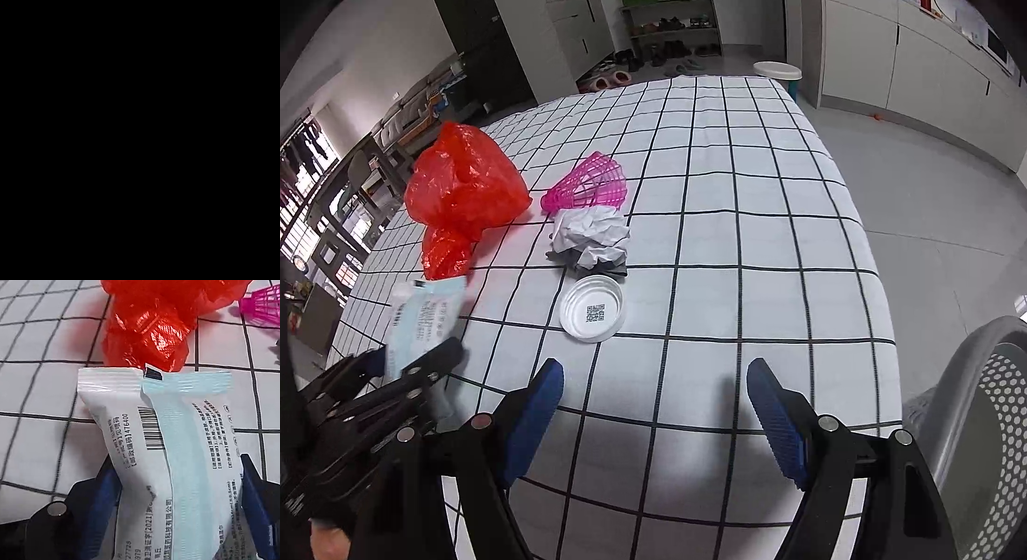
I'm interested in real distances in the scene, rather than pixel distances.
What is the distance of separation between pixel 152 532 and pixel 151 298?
0.111 meters

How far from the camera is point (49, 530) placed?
7.0 cm

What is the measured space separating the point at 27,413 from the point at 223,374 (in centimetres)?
12.7

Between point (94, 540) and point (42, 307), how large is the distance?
22.2 cm

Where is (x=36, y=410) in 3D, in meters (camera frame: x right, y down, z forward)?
(-0.070, -0.005, 0.168)

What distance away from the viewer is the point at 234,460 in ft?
0.331

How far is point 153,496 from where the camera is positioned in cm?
8.9

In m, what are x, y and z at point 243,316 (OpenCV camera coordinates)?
(0.084, -0.085, 0.193)

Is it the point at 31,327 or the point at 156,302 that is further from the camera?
the point at 31,327

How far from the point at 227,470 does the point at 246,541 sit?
3.0cm

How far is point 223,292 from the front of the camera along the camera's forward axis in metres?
0.133

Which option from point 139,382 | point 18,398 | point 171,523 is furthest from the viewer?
point 18,398

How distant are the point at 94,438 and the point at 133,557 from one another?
8.1 centimetres

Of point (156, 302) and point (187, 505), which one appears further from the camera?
point (156, 302)

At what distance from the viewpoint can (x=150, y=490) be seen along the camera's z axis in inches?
3.52

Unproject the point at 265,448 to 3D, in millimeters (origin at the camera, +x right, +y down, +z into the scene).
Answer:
(71, 18, 139)

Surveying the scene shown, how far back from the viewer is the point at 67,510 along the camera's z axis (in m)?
0.079

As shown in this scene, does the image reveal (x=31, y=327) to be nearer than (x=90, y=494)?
No

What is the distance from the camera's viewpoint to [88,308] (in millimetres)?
215

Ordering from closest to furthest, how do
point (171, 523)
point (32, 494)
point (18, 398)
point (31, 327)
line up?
point (171, 523) → point (32, 494) → point (18, 398) → point (31, 327)

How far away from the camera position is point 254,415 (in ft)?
0.492

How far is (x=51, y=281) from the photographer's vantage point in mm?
249

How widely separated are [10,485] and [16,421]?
4.4 cm
